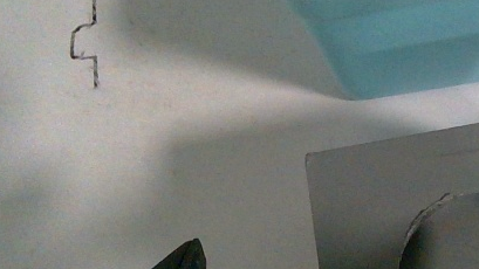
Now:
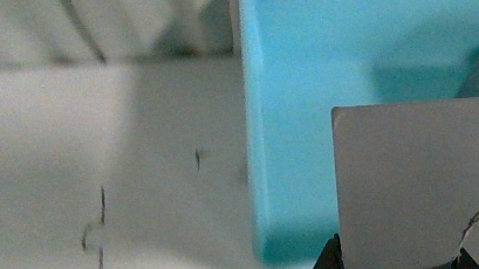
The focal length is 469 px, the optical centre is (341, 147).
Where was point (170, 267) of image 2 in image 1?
[188, 70]
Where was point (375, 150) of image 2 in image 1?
moved
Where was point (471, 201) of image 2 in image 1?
moved
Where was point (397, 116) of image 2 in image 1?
moved
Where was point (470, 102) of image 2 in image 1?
moved
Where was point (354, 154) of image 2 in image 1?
moved
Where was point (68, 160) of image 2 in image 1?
out of view
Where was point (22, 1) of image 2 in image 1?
out of view
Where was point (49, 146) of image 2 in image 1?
out of view
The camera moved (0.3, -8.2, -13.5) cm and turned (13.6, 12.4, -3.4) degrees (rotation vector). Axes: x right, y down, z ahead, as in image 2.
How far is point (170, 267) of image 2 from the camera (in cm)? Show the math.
Same point in image 1: (188, 70)
Lens distortion: small
Without the rotation = (188, 70) rotated by (-13.6, -12.4, 3.4) degrees = (70, 167)
Disparity in x = 70 - 170 = -100 px
Pixels from centre = 70 - 341 = -271 px
Depth = (focal length * move right - pixels from centre * move ahead) / disparity = (469 * 0.3 - (-271) * (-13.5)) / (-100) = (140.7 - 3658.5) / (-100) = -3517.8 / (-100) = 35.2 cm
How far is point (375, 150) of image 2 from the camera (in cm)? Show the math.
Same point in image 1: it moved, so can't triangulate
Estimated depth: about 9.6 cm
